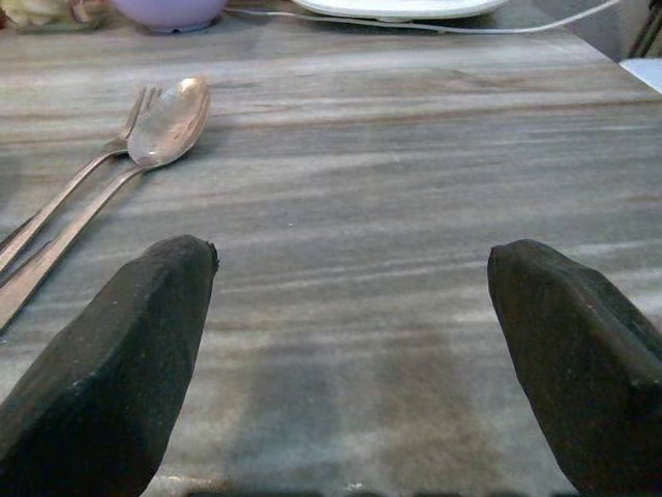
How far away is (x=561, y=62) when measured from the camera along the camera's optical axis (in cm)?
29.7

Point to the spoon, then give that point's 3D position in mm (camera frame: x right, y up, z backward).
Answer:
(167, 118), at (-84, 62, -211)

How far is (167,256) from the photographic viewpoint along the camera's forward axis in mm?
82

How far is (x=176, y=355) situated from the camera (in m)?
0.076

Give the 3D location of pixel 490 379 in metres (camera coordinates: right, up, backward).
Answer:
(0.042, -0.037, -0.111)

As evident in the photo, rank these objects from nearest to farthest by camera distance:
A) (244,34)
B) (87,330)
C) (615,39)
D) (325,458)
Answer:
(87,330) → (325,458) → (244,34) → (615,39)

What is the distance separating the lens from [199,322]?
0.301 feet

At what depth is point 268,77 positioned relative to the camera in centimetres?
28.7

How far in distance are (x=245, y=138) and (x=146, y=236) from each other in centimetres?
8.3

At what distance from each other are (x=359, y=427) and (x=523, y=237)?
3.76 inches

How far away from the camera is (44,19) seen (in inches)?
15.79

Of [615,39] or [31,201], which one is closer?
[31,201]

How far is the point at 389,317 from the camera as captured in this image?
0.127 meters

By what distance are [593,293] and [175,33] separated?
0.409 m

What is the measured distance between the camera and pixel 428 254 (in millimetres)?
149

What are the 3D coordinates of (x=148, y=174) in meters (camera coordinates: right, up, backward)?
(-0.086, 0.031, -0.193)

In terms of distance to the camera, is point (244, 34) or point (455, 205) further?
point (244, 34)

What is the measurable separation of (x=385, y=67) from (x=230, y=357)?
0.806ft
